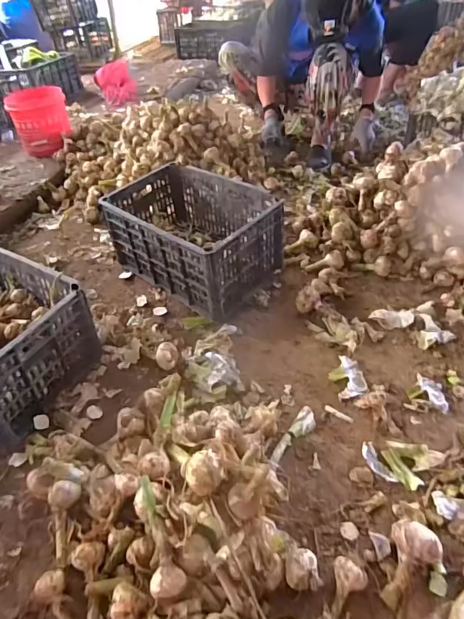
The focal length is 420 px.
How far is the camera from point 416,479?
0.762 m

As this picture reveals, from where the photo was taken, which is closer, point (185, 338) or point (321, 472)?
point (321, 472)

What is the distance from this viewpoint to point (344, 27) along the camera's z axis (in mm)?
1197

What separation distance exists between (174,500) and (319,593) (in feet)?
0.809

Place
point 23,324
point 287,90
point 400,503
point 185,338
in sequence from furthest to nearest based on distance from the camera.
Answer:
1. point 287,90
2. point 185,338
3. point 23,324
4. point 400,503

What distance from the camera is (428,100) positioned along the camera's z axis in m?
1.451

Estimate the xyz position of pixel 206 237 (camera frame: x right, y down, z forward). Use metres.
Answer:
(-0.079, -0.221, 1.232)

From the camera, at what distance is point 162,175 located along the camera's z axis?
48.71 inches

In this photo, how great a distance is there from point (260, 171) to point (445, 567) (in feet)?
4.088

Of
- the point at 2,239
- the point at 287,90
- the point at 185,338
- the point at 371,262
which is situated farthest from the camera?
the point at 287,90

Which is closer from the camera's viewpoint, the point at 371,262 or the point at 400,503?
the point at 400,503

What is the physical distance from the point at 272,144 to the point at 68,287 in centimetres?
99.4

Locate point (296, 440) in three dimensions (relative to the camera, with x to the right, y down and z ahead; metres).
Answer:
(0.122, 0.244, 0.833)

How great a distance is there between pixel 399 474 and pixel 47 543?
1.991 feet

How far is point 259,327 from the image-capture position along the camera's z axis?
3.470ft

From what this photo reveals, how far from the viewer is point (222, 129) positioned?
1.571 m

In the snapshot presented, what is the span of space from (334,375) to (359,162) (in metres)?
1.067

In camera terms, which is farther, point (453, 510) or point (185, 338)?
point (185, 338)

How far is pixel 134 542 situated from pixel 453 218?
1062mm

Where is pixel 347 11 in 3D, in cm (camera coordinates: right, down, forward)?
(35.2, -90.5, 118.5)

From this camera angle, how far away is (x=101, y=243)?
1.317 metres

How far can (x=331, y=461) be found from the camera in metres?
0.806

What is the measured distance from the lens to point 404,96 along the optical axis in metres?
2.029
